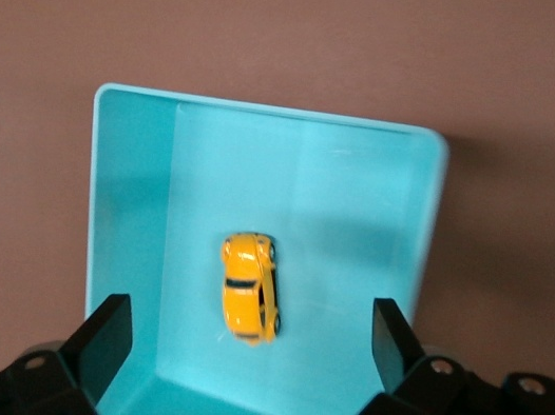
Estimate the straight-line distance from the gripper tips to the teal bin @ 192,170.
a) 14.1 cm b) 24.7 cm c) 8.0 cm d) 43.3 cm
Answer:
b
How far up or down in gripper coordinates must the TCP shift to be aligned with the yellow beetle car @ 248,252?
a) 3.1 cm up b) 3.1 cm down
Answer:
b
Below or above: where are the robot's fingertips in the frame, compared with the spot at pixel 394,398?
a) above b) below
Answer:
a
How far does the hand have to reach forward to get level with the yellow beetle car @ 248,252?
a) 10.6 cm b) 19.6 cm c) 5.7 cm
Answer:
b
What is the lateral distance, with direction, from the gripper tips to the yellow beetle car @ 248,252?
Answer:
1.7 cm to the left
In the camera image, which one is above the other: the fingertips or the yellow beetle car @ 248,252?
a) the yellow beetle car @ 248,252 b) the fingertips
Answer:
a
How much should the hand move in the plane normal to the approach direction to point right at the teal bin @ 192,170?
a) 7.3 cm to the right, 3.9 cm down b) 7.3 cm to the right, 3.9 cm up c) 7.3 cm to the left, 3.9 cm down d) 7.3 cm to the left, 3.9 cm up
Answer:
d
